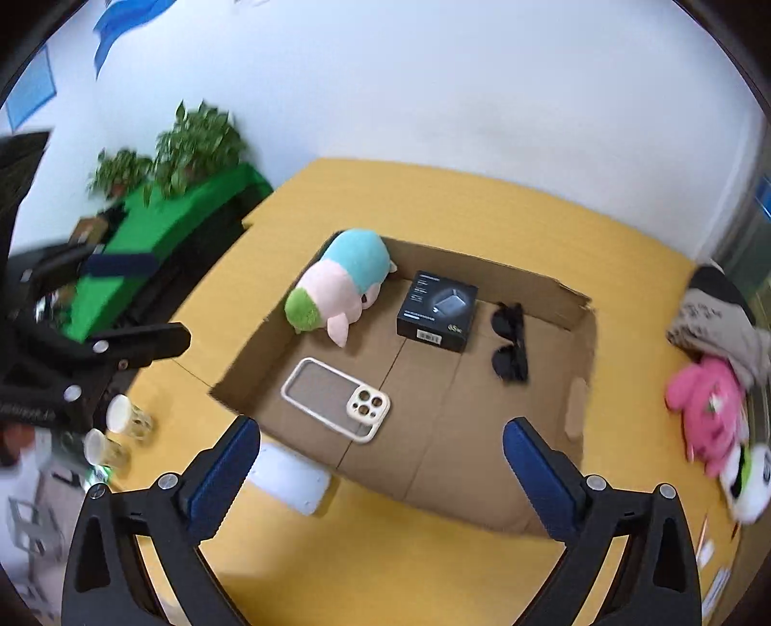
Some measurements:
**Question:** Suppose someone pokes the shallow cardboard box seen at x=576, y=399 so it slides right in the picture; does it go away from the centre or toward the centre of the frame?
**Answer:** away from the centre

**Question:** If this photo were printed as a transparency, would the shallow cardboard box seen at x=576, y=399 appear on the right or left when viewed face-up?
**Answer:** right

